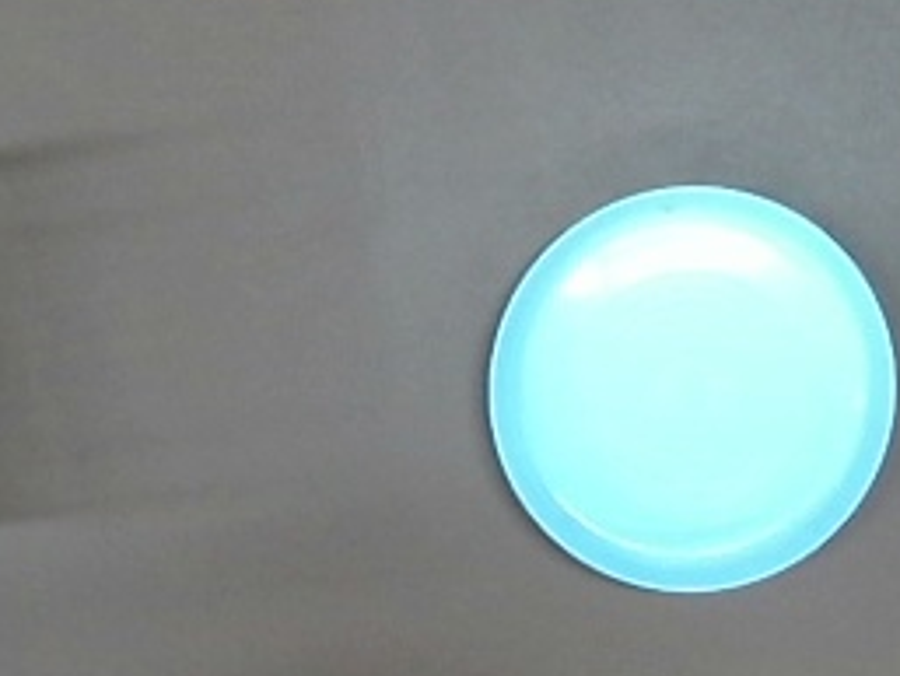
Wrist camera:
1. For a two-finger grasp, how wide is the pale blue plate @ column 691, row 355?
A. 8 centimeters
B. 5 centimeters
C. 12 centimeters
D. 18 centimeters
D
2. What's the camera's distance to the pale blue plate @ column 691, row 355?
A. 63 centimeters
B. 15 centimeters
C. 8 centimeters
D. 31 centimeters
A
